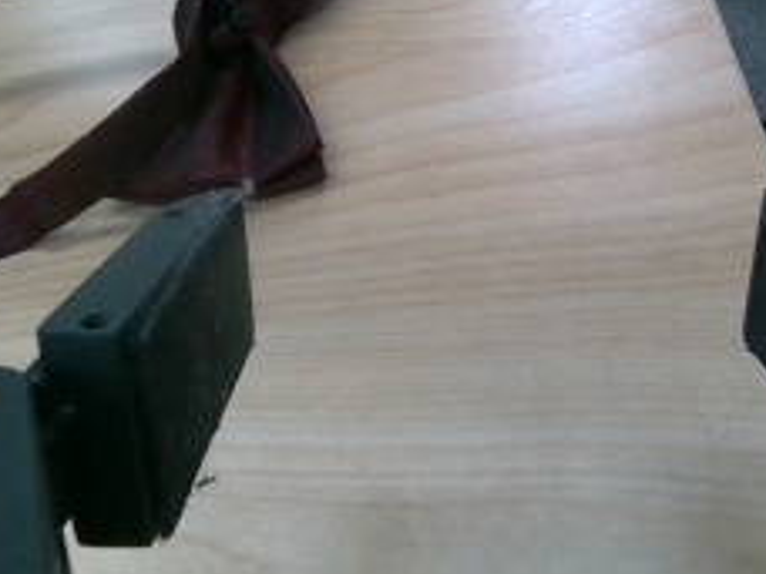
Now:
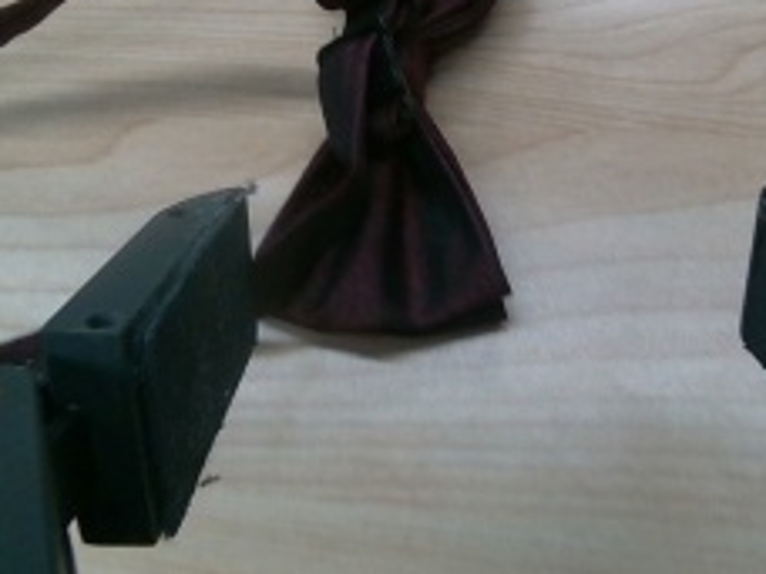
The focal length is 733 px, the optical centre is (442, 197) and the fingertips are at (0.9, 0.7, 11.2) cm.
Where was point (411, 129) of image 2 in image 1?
[246, 40]
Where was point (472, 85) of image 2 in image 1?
[316, 41]
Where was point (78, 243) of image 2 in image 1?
out of view
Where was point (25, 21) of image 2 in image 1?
out of view
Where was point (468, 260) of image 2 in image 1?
[289, 129]
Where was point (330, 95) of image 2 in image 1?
[180, 26]
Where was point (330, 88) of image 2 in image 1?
[180, 21]
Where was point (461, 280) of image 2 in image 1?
[283, 144]
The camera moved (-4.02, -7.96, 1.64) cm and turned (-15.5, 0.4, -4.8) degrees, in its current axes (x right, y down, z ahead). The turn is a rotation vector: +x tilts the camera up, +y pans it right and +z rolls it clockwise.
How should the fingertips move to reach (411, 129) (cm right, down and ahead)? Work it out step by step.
Match in image 1: (246, 40)
Lens distortion: small
With the camera's turn undone = (246, 40) rotated by (15.5, -0.4, 4.8) degrees = (243, -205)
Shift in y = -205 - 129 = -334 px
Pixels from centre = -205 - 197 = -402 px
Depth = (focal length * move down - pixels from centre * move ahead) / shift = (733 * (-7.96) - (-402) * 1.64) / (-334) = (-5834.68 - (-659.28)) / (-334) = -5175.4 / (-334) = 15.5 cm
Right of the camera = (x - centre x) * depth / focal length = (411 - 442) * 15.5 / 733 = -0.7 cm
Down from the camera = (y - centre y) * depth / focal length = (129 - 197) * 15.5 / 733 = -1.4 cm
From the fingertips = (right, down, depth) - fingertips = (-0.7, -1.4, 15.5) - (0.9, 0.7, 11.2) = (-1.6, -2.1, 4.3) cm
Between the fingers? no
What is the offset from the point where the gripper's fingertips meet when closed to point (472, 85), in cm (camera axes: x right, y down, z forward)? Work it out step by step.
Match in image 1: (316, 41)
Lens distortion: small
With the camera's turn undone = (316, 41) rotated by (15.5, -0.4, 4.8) degrees = (321, -197)
Shift in y = -197 - 85 = -282 px
Pixels from centre = -197 - 197 = -394 px
Depth = (focal length * move down - pixels from centre * move ahead) / shift = (733 * (-7.96) - (-394) * 1.64) / (-282) = (-5834.68 - (-646.16)) / (-282) = -5188.52 / (-282) = 18.4 cm
Right of the camera = (x - centre x) * depth / focal length = (472 - 442) * 18.4 / 733 = 0.8 cm
Down from the camera = (y - centre y) * depth / focal length = (85 - 197) * 18.4 / 733 = -2.8 cm
From the fingertips = (right, down, depth) - fingertips = (0.8, -2.8, 18.4) - (0.9, 0.7, 11.2) = (-0.1, -3.5, 7.2) cm
Between the fingers? no
